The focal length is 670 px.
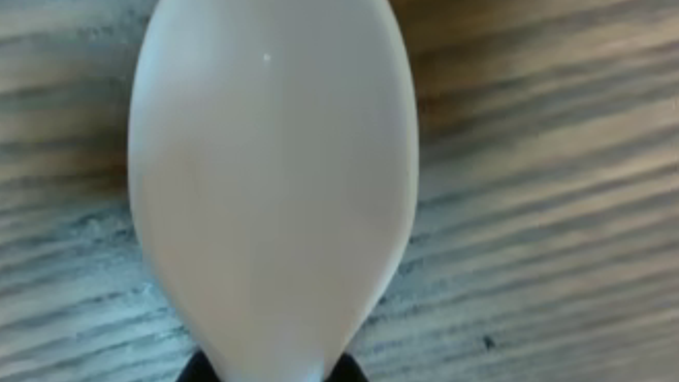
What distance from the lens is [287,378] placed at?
0.277 ft

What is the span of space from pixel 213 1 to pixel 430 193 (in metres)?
0.039

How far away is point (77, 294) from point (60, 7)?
0.135 feet

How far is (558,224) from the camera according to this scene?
97 mm

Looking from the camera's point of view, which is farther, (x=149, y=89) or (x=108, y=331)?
(x=108, y=331)

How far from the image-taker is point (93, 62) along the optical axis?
0.254ft

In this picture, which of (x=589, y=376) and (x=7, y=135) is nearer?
(x=7, y=135)

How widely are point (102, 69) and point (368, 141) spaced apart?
33 millimetres

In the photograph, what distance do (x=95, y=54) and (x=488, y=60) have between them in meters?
0.048

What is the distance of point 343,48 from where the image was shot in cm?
7.5

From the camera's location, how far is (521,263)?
0.100m

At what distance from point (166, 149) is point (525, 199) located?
4.9cm

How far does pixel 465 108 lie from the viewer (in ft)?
0.284

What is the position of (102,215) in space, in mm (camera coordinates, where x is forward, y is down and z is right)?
(88, 3, -32)

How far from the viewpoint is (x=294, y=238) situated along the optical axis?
0.264 ft

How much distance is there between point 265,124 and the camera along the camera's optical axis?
7.6 centimetres

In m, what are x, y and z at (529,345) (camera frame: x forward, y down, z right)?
(0.107, 0.023, 0.029)

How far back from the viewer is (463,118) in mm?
87

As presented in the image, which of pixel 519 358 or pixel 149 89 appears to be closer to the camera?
pixel 149 89

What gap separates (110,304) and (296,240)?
0.033 m

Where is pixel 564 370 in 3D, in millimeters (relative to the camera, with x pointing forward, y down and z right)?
(111, 28, 35)
